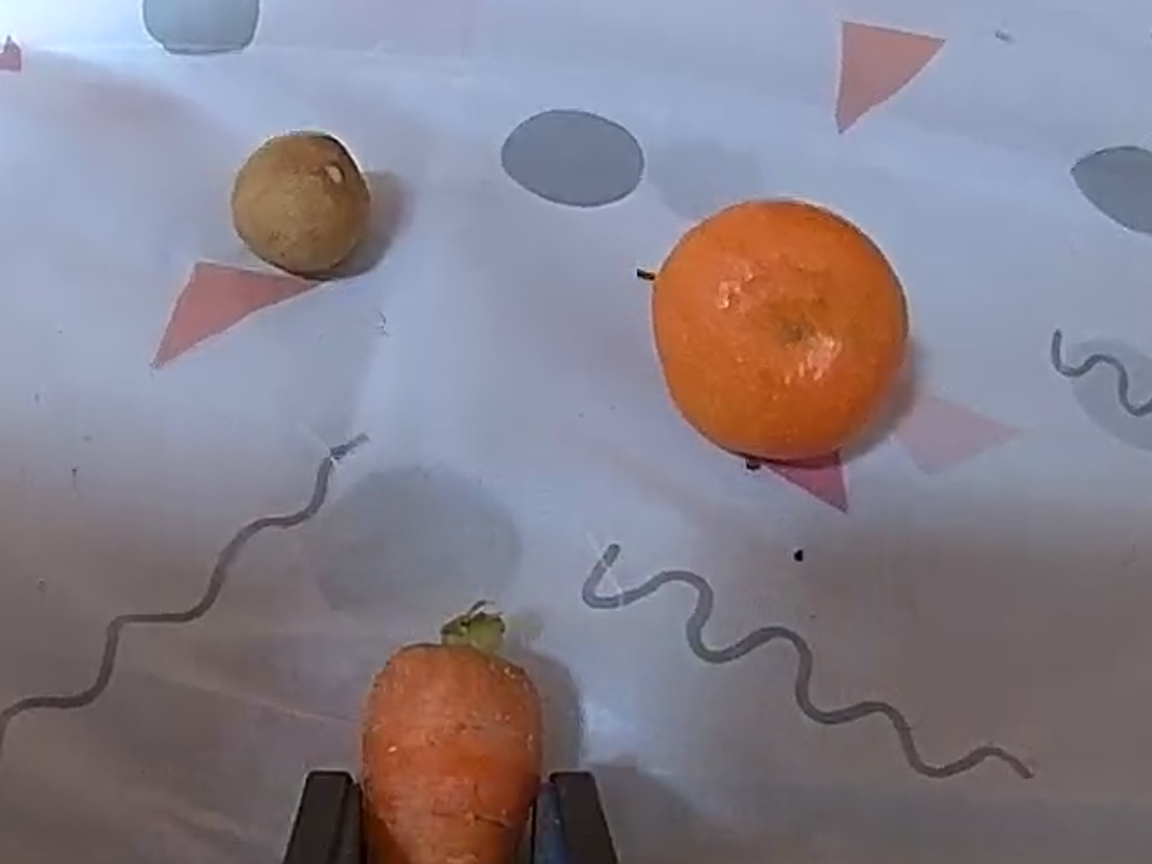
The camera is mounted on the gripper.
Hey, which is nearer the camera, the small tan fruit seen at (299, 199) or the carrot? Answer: carrot
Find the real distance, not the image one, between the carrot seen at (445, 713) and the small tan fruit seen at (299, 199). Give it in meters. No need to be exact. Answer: 0.11
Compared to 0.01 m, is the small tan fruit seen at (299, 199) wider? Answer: yes
